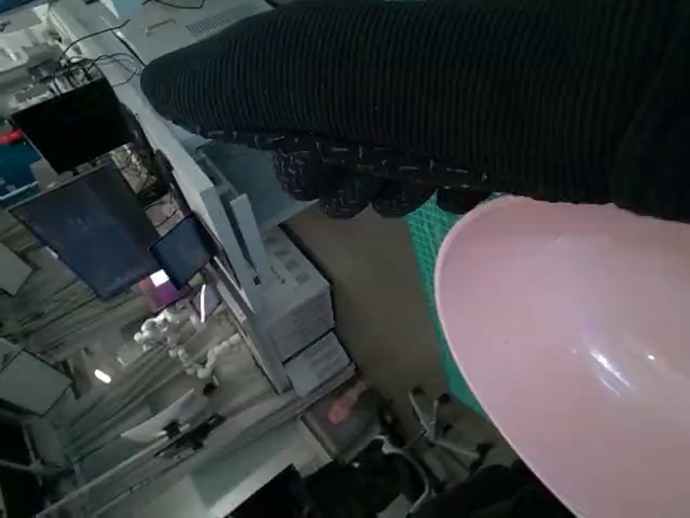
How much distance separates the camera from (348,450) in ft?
11.99

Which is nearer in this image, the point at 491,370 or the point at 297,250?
the point at 491,370

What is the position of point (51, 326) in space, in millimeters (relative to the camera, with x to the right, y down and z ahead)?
(-2987, 704, 4404)

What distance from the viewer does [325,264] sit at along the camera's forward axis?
313.1 cm

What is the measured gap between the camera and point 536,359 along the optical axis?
254mm

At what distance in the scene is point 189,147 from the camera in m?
1.33

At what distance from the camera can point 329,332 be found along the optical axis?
3820mm

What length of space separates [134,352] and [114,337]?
0.29 metres

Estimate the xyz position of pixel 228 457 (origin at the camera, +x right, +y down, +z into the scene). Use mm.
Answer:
(-1032, 1779, 3853)

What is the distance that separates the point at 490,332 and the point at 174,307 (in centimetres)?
340.9

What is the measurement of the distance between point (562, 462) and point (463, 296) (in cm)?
10.7

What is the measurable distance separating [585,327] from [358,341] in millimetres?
3247

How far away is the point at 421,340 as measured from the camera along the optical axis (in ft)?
7.82

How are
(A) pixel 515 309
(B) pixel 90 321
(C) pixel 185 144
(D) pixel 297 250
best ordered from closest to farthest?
(A) pixel 515 309 → (C) pixel 185 144 → (D) pixel 297 250 → (B) pixel 90 321

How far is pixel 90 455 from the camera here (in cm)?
374.9

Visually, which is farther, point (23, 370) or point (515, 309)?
point (23, 370)

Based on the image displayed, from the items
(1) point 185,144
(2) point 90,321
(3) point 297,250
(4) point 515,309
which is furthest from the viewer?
(2) point 90,321

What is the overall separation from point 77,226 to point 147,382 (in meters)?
2.98

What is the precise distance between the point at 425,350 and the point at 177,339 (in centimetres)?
246.6

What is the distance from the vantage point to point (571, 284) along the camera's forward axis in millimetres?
238

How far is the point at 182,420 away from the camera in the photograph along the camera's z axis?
314.8 cm

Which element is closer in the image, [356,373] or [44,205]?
[44,205]

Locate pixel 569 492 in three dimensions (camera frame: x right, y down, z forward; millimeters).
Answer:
(120, 124, 228)
